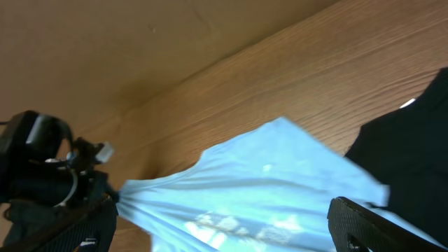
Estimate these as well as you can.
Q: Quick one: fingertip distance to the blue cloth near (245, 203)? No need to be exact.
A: 39 cm
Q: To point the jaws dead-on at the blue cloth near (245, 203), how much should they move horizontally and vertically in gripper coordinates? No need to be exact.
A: right by 5 cm, down by 26 cm
